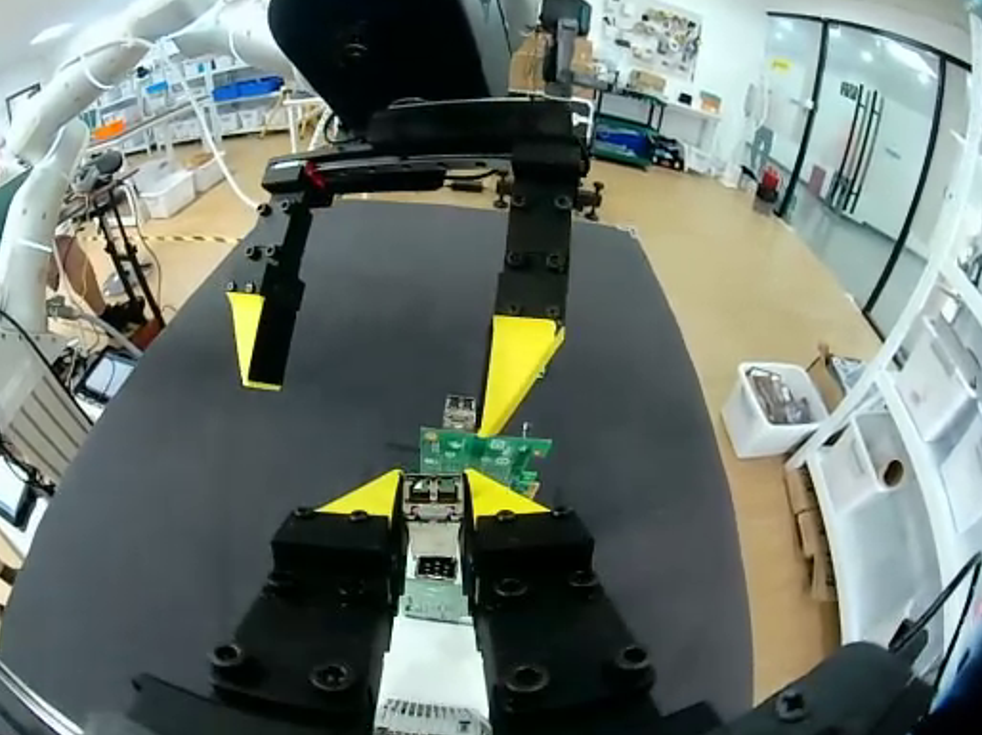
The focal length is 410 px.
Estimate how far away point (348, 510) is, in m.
0.087
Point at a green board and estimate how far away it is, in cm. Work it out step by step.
Location: (446, 451)
Opposite edges: (420, 454), (532, 466)
Span in pixels = √((532 - 420)² + (466 - 454)²) = 113 px
True span ≈ 6.0 cm
Distance from the camera = focal length × true span / span in pixels = 410 × 6.0 / 113 = 21.8 cm
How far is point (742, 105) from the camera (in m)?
2.959
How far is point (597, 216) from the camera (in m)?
2.384
